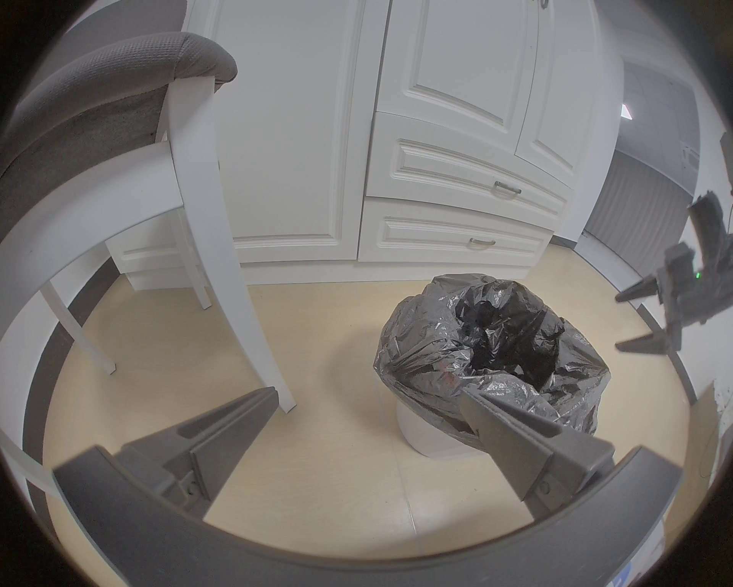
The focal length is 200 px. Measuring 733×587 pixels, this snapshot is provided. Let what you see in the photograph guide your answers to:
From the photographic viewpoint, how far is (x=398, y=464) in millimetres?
260

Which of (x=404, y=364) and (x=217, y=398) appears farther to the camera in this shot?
(x=217, y=398)

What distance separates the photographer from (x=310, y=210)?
0.424m

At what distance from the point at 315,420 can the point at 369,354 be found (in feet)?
0.580

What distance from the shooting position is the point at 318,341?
0.431 metres

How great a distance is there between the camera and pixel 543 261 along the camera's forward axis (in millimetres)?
1006

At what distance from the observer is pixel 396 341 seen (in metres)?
0.182

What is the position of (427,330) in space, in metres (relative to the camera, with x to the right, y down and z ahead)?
(0.051, 0.031, 0.161)

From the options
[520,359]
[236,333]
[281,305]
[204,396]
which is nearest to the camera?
[236,333]

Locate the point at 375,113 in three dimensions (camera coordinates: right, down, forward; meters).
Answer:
(0.019, -0.354, 0.304)

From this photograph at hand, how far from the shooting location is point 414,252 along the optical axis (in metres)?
0.557

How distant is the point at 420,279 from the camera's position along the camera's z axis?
2.130 feet

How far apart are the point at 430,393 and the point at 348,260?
452mm

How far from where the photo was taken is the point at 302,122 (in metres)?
0.296

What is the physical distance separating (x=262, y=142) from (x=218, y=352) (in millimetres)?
452

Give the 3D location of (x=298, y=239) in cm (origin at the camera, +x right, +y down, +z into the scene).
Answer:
(-17.0, -13.5, 47.0)

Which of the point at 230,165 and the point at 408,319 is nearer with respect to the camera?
the point at 408,319

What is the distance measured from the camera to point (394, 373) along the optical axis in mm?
171

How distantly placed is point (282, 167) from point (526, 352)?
0.549 m

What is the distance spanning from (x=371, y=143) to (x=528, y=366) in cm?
48.5

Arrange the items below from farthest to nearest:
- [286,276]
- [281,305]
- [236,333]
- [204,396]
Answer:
[286,276], [281,305], [204,396], [236,333]

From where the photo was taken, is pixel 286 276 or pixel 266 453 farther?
pixel 286 276

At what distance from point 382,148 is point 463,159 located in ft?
0.656
